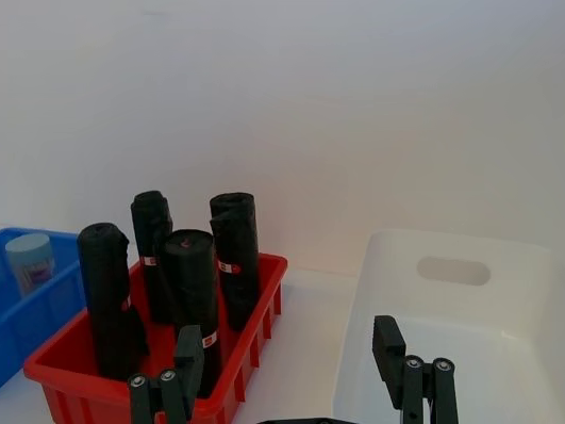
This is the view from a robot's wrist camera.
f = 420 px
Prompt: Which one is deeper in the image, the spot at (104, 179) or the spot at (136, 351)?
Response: Looks like the spot at (104, 179).

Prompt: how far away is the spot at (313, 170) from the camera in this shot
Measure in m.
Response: It's 0.559m away.

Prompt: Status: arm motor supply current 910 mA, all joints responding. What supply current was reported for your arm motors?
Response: The reported arm motor supply current is 910 mA.

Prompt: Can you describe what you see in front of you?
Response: Three plastic bins sit on a white surface against a plain pale wall. The red one in the middle holds black rolls standing on end, the blue one on the left holds a small container with a light blue top, and the white one on the right looks empty. My two dark gripper fingers show at the bottom of the view.

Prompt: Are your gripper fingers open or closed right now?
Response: Open, with nothing between them

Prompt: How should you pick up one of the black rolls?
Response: Close your fingers gently around its upper part and lift it straight up so it doesn't knock the other rolls.

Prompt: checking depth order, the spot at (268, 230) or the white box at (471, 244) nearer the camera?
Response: The closer one is the white box at (471, 244).

